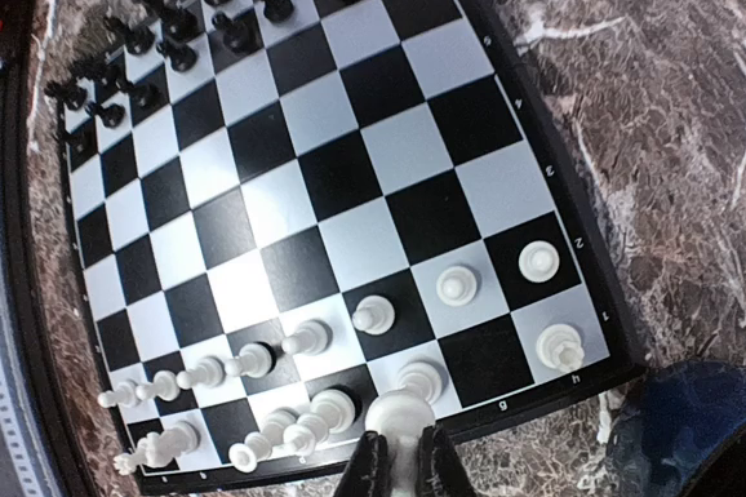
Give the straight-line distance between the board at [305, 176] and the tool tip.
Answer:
13.1 centimeters.
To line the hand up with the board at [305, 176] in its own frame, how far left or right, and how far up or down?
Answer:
4.4 centimeters left and 2.3 centimeters up.
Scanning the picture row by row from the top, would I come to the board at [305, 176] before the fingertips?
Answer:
Yes.
